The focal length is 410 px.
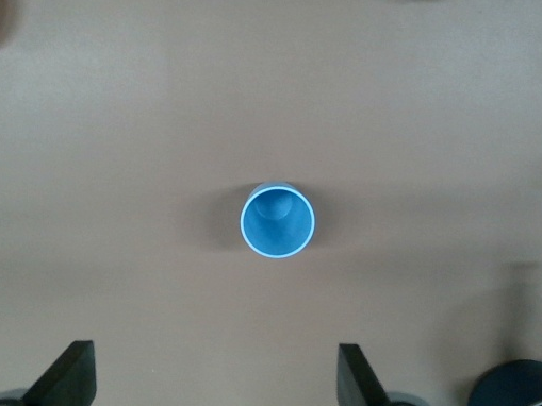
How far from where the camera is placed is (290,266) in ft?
1.84

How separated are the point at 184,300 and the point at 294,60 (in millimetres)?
350

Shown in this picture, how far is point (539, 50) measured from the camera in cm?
51.1

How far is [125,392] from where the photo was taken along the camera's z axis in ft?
1.97

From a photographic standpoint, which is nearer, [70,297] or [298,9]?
[298,9]

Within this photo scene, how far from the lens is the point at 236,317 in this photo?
57.7 cm

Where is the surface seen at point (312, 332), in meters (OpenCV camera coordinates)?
(0.058, 0.183, 0.586)

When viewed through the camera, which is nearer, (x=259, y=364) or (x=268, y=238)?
(x=268, y=238)

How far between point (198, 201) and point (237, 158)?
7.6 centimetres

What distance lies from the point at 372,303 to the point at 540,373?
0.781 feet

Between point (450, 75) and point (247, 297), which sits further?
point (247, 297)

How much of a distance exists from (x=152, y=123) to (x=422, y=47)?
0.34 m

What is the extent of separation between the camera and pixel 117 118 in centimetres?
50.9

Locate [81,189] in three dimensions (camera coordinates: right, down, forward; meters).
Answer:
(-0.250, -0.017, 0.528)

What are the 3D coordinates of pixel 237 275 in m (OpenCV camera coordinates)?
(-0.046, 0.100, 0.563)

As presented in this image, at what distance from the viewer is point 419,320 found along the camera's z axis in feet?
1.93

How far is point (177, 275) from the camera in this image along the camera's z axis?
56.0cm

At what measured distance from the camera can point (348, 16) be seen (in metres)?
0.49

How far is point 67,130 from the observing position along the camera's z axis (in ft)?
1.67

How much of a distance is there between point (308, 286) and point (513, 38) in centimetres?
39.9

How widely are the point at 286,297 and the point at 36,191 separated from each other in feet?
1.20
